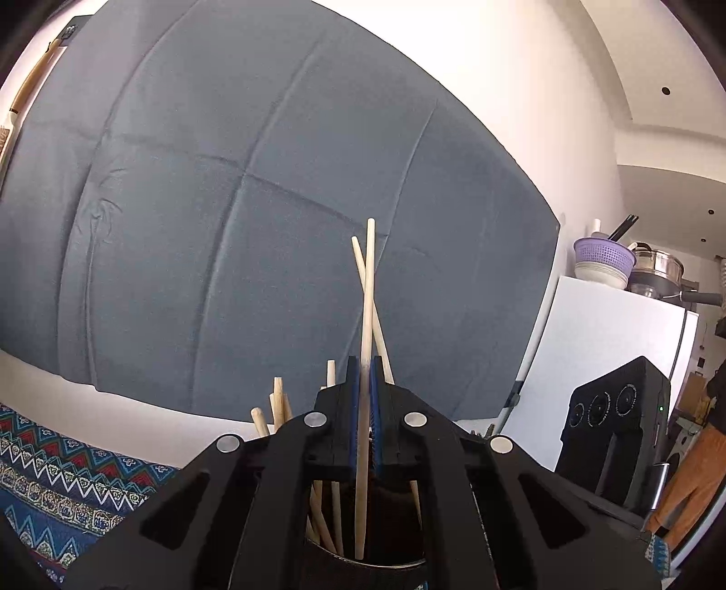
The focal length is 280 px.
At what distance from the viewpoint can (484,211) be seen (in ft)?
1.578

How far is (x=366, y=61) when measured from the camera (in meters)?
0.304

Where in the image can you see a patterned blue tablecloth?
(54, 476)

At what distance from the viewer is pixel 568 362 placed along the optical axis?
0.643 metres

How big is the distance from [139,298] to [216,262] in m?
0.104

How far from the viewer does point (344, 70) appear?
29.4cm

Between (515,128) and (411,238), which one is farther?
(515,128)

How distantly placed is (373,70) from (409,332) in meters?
0.415

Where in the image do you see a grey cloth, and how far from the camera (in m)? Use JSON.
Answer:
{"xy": [249, 204], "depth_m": 0.284}

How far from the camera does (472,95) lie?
41.1 cm

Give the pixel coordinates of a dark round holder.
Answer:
(363,563)

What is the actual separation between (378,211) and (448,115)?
0.767 feet

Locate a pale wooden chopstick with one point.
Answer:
(367,295)

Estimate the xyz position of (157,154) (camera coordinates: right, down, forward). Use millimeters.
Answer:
(-223, -154, 216)

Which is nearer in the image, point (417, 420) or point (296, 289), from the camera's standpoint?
point (417, 420)

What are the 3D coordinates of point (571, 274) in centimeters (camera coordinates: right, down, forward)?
(75.7, -7.5, 79.9)

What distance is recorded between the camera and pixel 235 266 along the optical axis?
0.958 ft

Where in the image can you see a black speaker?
(612, 430)

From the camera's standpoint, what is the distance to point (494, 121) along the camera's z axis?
0.452m

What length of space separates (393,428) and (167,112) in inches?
14.15

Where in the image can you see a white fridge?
[603, 344]

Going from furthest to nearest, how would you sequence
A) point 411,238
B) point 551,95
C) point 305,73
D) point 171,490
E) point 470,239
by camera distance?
point 551,95 > point 470,239 > point 411,238 > point 305,73 > point 171,490

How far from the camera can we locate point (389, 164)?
36.3cm
